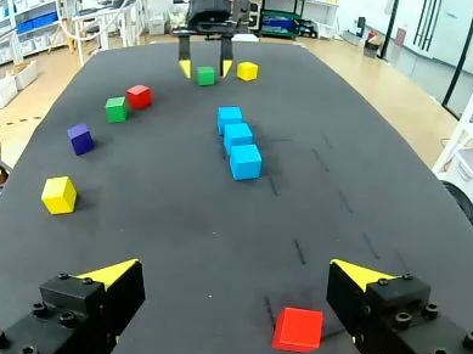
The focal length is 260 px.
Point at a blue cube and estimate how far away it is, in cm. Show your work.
Location: (243, 157)
Edges: (246, 145), (246, 179)
Size in pixels = 179 - 145 = 34 px
Actual size ≈ 4.0 cm
Distance from the camera = focal length × actual size / size in pixels = 260 × 4.0 / 34 = 30.6 cm
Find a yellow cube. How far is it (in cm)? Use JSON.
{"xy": [60, 194], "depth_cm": 22.2}
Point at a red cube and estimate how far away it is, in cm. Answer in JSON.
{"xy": [298, 327], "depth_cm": 16.0}
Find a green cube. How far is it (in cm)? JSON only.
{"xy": [117, 108], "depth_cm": 35.9}
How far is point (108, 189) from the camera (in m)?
0.27
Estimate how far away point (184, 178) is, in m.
0.30
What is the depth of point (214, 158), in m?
0.33
